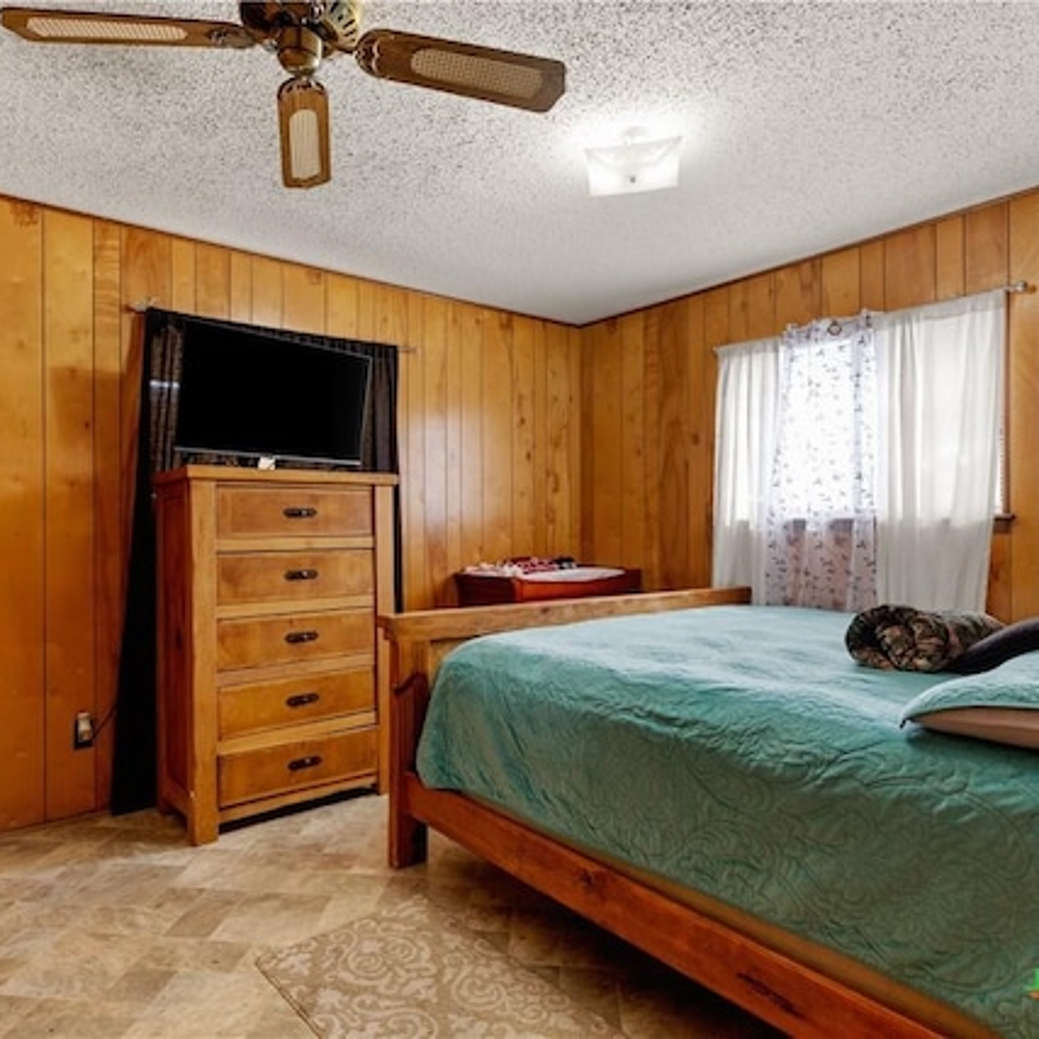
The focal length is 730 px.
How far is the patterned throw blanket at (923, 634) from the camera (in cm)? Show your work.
Endpoints: (853, 617), (1000, 629)
Physical span ≈ 35.8 cm
Apparent span = √((1000 - 853)² + (629 - 617)²) = 147 px
Distance = focal length × physical span / apparent span = 730 × 35.8 / 147 = 177.8 cm
